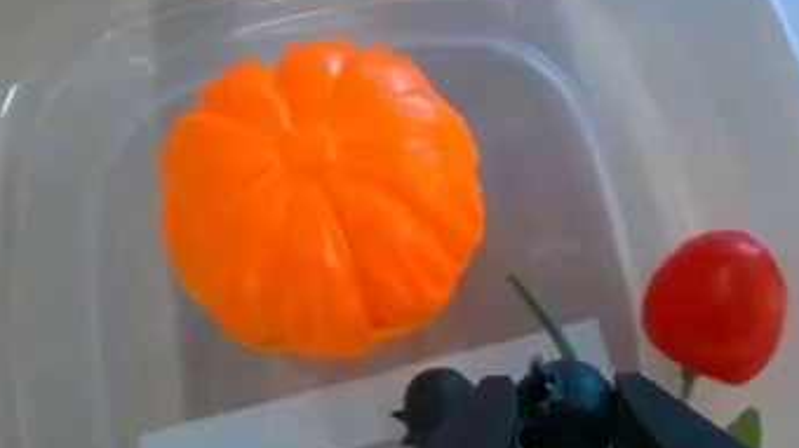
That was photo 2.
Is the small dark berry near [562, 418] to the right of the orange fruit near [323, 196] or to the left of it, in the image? right
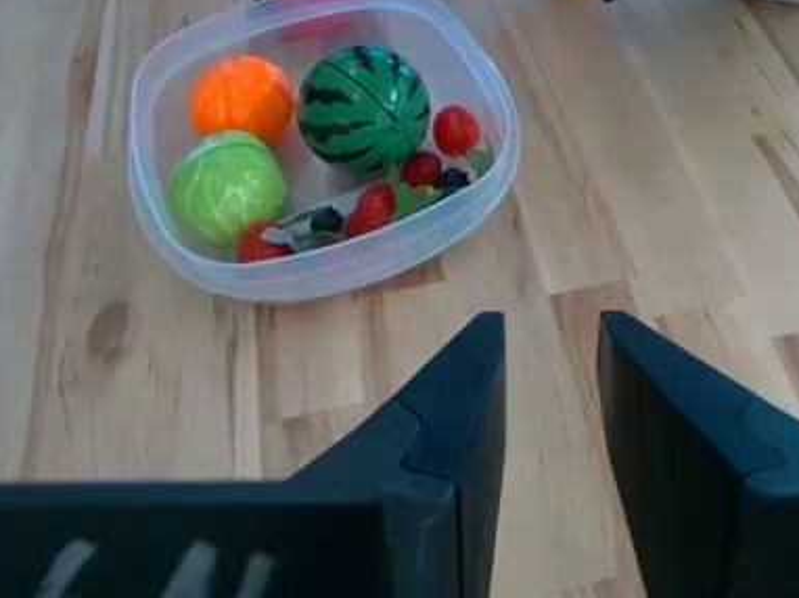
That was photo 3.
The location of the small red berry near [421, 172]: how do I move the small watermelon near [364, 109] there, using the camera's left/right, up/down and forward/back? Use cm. 2.4 cm to the right; 2.7 cm down; 1.3 cm forward
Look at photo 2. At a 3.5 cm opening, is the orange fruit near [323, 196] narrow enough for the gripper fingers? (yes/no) no
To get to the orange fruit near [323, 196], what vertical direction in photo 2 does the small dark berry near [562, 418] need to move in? up
